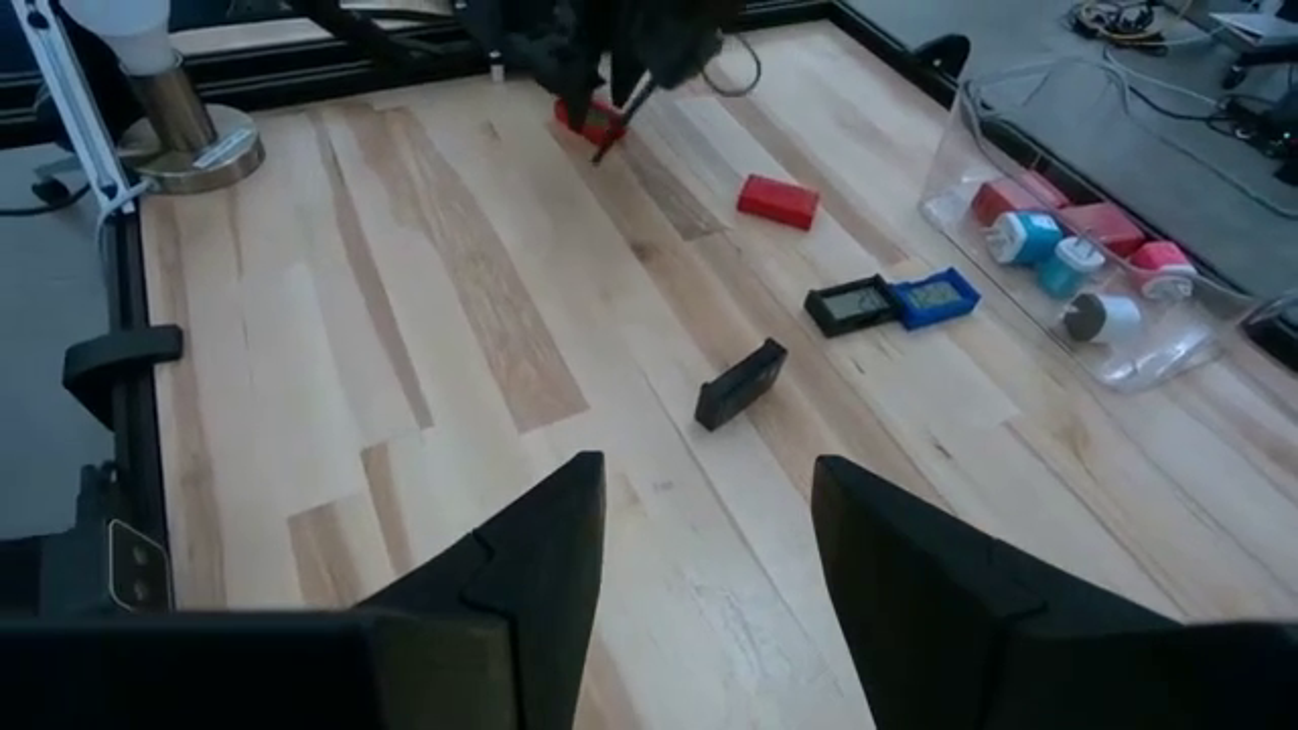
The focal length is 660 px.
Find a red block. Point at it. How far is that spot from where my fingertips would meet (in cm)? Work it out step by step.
Where the fingertips would meet: at (715, 480), depth: about 10.9 cm
Red block: at (773, 199), depth: about 53.5 cm
Forward = object depth - fingertip depth = 53.5 - 10.9 = 42.6 cm
Right of the fingertips: about 8.9 cm
Down from the fingertips: about -15.6 cm
Straight-line distance = sqrt(forward^2 + right^2 + down^2) = sqrt(42.6^2 + 8.9^2 + (-15.6)^2) = 46.2 cm
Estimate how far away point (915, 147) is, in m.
0.633
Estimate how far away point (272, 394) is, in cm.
39.7
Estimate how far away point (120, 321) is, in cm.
42.1
